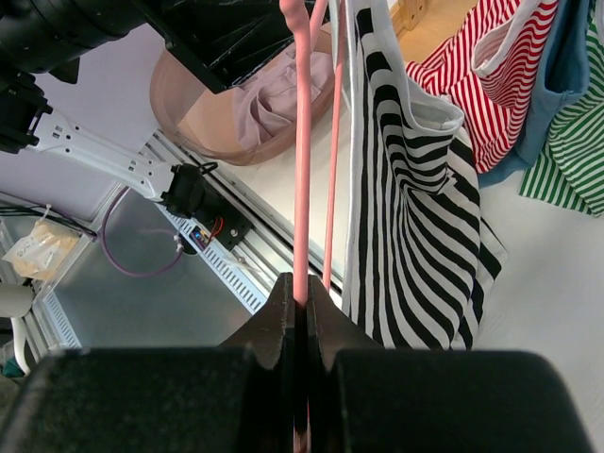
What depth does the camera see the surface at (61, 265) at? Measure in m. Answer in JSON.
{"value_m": 0.902}

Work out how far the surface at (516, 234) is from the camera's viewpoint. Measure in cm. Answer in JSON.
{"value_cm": 51.7}

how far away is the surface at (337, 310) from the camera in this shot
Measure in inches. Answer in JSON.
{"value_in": 3.9}

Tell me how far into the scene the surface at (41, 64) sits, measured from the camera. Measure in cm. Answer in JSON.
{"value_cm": 26.1}

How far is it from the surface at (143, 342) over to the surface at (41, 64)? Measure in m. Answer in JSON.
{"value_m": 0.600}

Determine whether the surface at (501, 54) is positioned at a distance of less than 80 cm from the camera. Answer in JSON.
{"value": true}

